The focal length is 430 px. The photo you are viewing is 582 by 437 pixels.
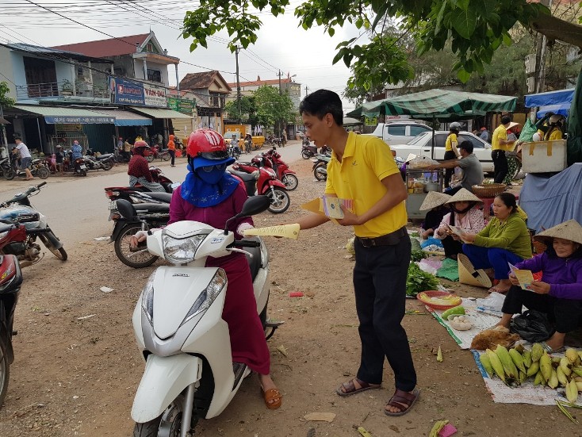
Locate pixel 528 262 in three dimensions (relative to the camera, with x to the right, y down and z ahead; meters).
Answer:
(1.97, 0.37, 3.57)

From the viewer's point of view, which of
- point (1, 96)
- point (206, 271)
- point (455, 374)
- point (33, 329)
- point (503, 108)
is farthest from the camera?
point (1, 96)

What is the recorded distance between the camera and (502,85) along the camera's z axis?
22281 millimetres

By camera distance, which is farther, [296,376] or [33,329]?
[33,329]

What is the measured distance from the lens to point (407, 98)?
8.52 metres

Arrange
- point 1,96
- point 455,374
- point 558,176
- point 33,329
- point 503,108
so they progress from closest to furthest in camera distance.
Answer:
point 455,374 → point 33,329 → point 558,176 → point 503,108 → point 1,96

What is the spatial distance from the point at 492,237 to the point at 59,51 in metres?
25.3

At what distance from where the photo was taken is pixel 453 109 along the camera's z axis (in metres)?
8.23

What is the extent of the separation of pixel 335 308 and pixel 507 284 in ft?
6.11

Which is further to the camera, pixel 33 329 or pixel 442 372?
pixel 33 329

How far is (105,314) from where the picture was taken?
4.46m

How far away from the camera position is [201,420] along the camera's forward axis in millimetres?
2697

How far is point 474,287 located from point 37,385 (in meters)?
4.31

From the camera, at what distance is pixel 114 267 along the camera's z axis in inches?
232

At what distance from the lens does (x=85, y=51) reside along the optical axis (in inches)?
1217

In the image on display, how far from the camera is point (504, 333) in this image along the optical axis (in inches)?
136

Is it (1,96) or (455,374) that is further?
(1,96)

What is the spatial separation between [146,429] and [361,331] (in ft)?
4.75

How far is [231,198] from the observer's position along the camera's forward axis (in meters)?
2.80

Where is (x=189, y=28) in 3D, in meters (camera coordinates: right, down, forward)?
(-1.05, -1.96, 4.45)

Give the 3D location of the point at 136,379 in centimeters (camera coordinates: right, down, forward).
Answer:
(-115, 120, 321)

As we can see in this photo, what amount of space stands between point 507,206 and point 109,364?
3942mm

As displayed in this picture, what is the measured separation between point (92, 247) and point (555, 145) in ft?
23.4
